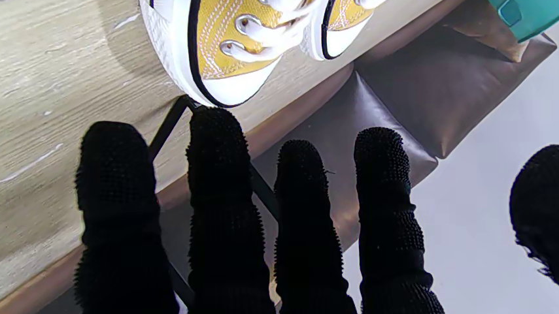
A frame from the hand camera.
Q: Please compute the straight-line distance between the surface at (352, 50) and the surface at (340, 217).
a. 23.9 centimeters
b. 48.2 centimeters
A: a
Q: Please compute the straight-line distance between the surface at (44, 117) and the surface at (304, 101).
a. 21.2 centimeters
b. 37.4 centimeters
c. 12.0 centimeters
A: b
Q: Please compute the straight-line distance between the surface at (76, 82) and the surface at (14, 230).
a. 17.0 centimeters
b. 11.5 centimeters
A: a
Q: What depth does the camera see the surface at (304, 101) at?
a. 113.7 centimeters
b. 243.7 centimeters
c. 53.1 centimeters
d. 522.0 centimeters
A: c
